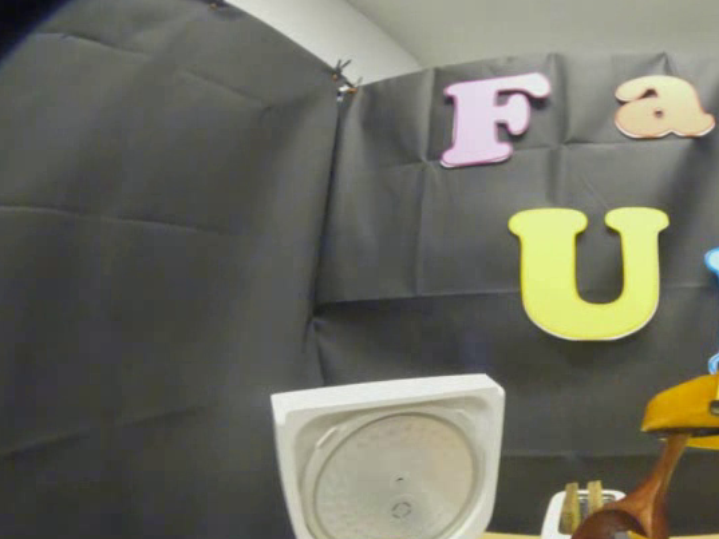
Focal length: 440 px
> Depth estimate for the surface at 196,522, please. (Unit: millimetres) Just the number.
694
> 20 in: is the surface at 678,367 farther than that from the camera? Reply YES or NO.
YES.
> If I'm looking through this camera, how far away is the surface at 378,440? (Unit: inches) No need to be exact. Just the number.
15
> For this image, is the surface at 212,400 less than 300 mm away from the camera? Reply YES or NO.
NO.
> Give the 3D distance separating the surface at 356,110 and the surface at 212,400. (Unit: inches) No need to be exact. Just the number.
41
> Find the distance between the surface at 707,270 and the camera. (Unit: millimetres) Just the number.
688
